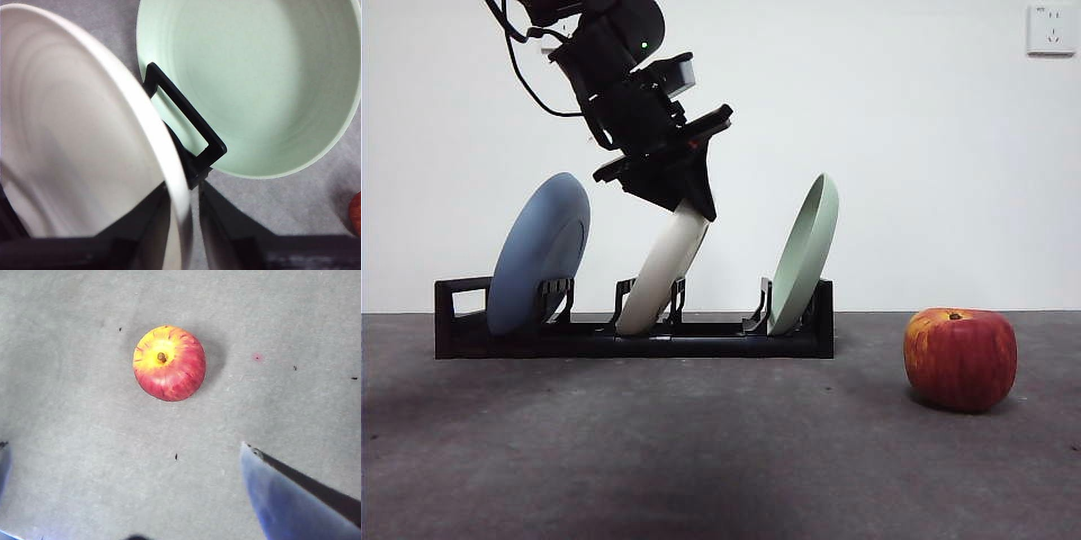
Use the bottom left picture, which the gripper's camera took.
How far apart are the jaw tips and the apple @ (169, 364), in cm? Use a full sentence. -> The separation between the fingertips and the apple @ (169, 364) measures 18.3 cm.
